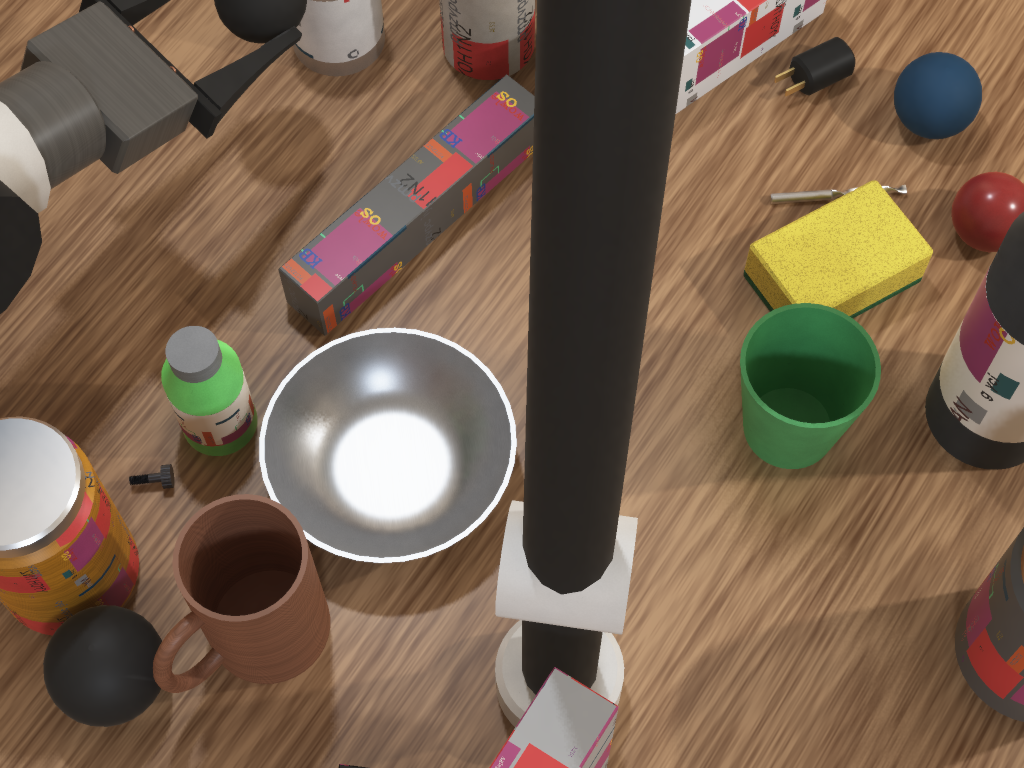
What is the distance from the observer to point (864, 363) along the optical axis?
0.963 meters

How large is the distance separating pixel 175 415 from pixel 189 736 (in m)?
0.189

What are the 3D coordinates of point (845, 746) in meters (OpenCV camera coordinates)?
(0.188, 0.204, 0.937)

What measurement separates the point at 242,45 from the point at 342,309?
0.758ft

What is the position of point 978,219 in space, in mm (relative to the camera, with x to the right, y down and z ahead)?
(292, -103, 1042)

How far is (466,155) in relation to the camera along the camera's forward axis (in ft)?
3.483

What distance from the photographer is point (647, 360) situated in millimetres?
1045

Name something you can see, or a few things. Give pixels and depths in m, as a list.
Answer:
- ball (987, 209): 1.039 m
- cup (804, 382): 1.024 m

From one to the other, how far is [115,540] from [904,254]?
50.5cm

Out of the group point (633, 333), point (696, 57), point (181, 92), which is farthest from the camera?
point (696, 57)

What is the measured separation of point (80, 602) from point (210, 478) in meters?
0.121

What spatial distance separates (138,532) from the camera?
996mm

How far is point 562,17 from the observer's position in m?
0.438

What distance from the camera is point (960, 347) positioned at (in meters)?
0.946

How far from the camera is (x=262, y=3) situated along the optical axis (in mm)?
996

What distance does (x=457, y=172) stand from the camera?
105.6 centimetres

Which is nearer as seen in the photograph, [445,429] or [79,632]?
[79,632]

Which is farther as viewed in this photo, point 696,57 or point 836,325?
point 696,57
